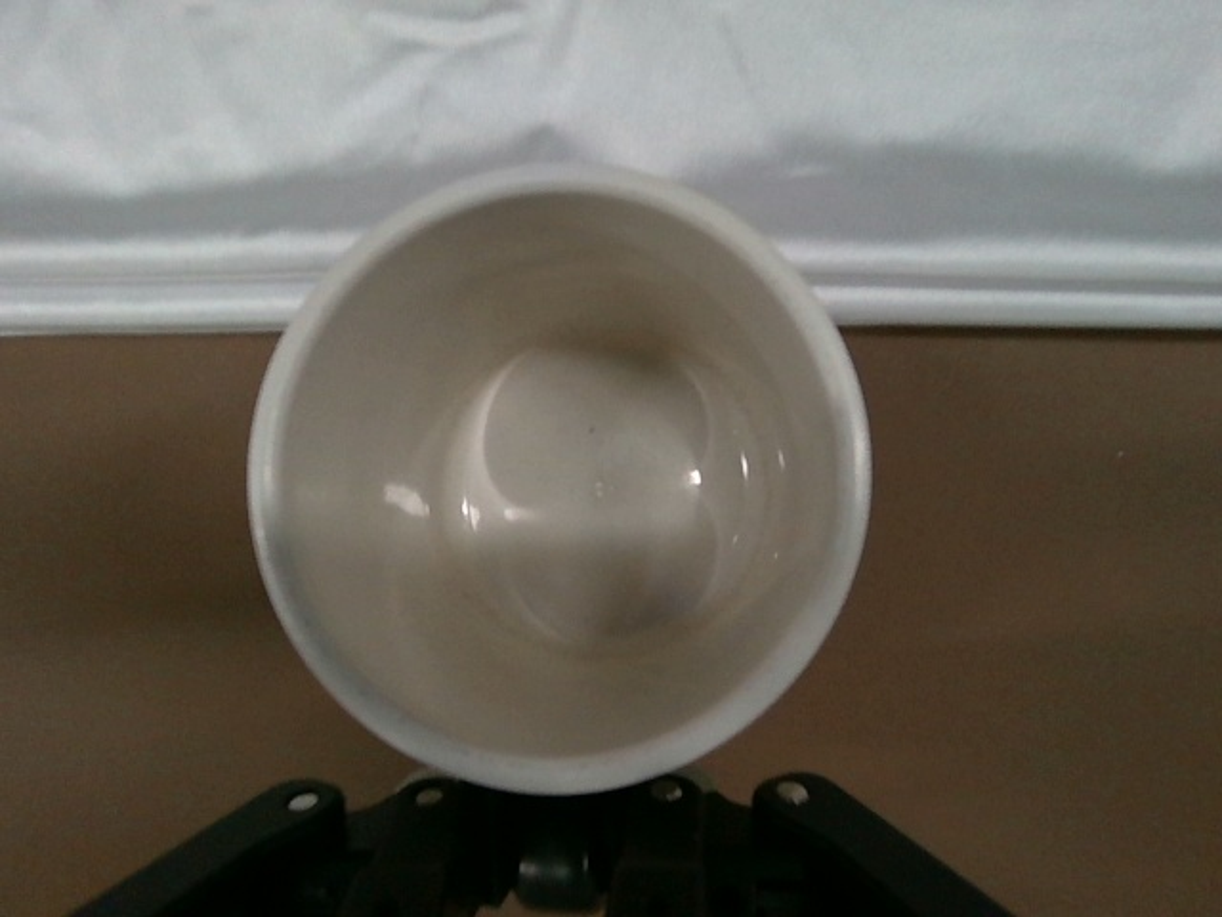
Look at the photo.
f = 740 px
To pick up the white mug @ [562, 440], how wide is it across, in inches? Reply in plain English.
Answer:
The white mug @ [562, 440] measures 3.8 inches across.
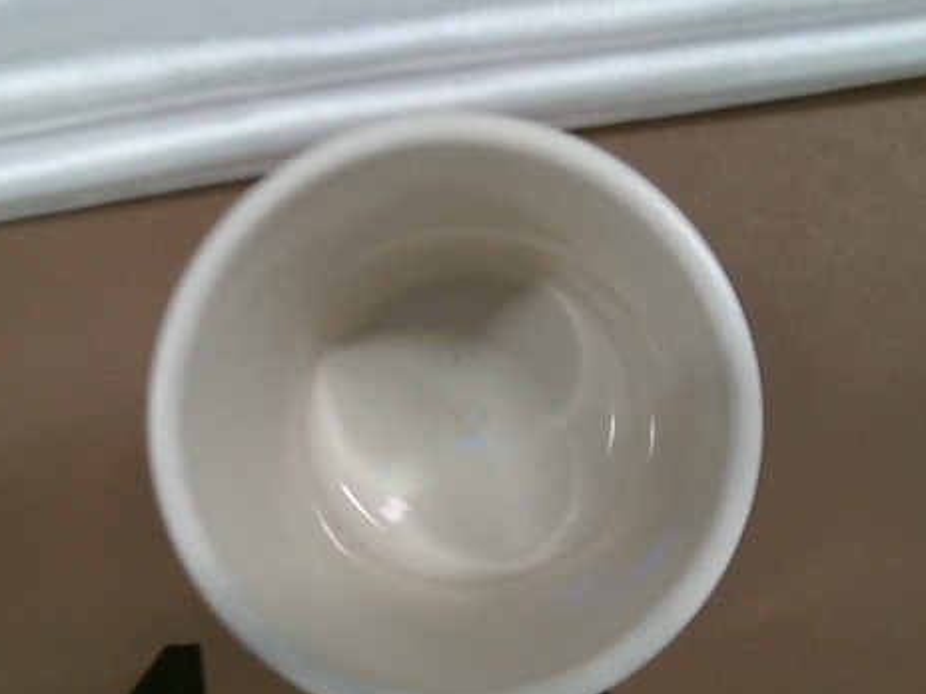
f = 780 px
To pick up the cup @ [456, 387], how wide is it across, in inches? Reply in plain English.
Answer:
The cup @ [456, 387] measures 4.5 inches across.
